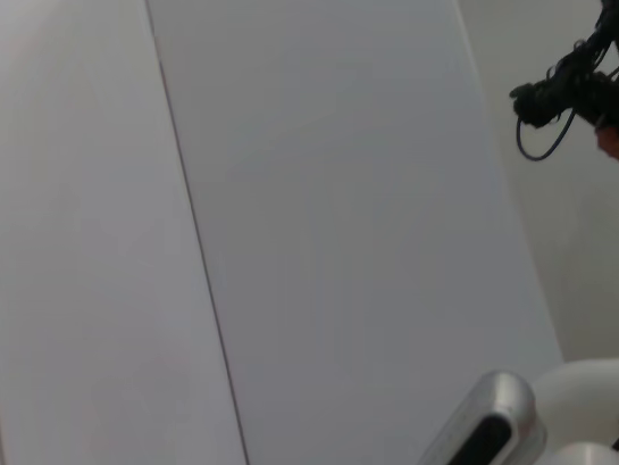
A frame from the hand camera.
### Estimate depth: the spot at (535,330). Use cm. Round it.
75 centimetres.

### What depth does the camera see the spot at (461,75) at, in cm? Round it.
80 centimetres.

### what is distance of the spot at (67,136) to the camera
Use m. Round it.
0.66 metres.

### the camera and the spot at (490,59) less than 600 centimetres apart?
Yes.

